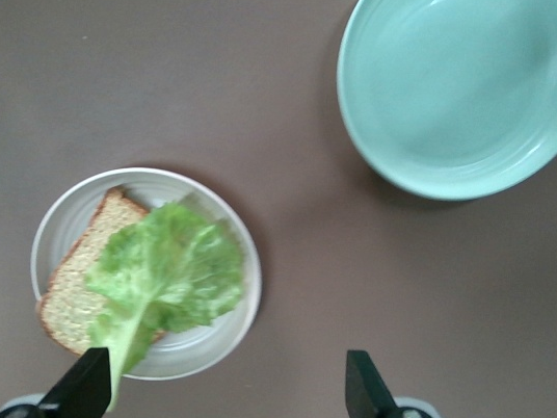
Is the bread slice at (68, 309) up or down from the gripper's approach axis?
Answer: down
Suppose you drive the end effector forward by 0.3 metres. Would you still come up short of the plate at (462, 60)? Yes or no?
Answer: no
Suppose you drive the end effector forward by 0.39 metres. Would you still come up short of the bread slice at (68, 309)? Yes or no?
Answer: no
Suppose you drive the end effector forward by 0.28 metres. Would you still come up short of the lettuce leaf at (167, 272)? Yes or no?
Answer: no
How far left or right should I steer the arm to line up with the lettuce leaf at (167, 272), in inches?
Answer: 2.5 left
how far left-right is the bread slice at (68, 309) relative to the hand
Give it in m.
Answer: 0.151 left
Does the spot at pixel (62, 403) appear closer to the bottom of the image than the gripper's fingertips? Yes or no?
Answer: yes
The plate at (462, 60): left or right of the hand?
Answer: right
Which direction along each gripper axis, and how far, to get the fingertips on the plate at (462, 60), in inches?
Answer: 7.0 right; 6.4 up; 6.9 forward
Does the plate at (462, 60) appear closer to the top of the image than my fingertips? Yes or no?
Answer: yes
